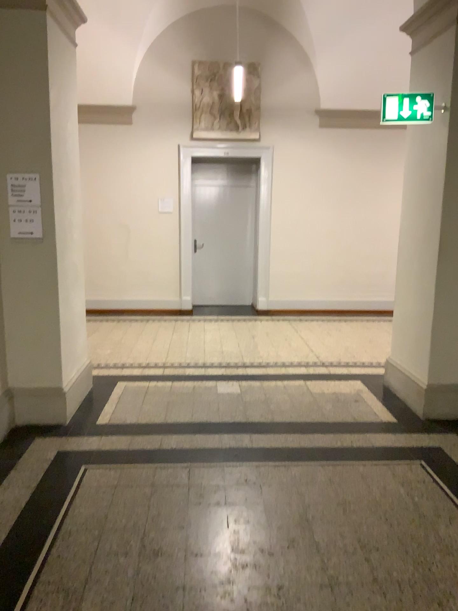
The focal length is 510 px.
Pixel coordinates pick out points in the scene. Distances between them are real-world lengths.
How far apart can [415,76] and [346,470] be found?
2905 mm

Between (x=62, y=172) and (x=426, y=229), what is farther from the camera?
(x=426, y=229)

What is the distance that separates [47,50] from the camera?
129 inches

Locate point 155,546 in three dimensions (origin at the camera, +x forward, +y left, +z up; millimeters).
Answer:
(2295, 330, -1119)

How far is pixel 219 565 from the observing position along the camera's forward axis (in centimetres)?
218

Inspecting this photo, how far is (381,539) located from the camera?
7.76ft

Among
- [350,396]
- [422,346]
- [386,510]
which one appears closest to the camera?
[386,510]

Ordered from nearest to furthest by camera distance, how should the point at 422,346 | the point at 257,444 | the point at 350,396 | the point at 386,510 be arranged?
the point at 386,510 → the point at 257,444 → the point at 422,346 → the point at 350,396

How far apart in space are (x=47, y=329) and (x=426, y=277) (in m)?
2.88

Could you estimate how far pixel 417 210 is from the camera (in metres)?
4.00

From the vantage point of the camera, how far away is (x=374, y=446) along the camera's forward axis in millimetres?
3285

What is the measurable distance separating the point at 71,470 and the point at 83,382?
142 cm

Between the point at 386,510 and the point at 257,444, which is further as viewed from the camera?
the point at 257,444

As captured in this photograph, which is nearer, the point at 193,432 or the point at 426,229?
the point at 193,432

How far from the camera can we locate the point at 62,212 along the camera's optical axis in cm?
351

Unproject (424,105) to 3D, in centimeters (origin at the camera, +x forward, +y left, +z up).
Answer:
(361, -140, 138)

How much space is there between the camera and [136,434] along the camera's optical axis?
3420mm

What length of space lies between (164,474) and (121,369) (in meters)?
1.99

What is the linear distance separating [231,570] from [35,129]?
2878mm

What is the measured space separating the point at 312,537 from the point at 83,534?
1.07 metres

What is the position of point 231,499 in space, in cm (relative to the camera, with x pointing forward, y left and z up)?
(268, -2, -105)

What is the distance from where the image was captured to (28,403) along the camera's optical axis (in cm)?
362

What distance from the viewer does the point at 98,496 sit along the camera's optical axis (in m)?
2.69
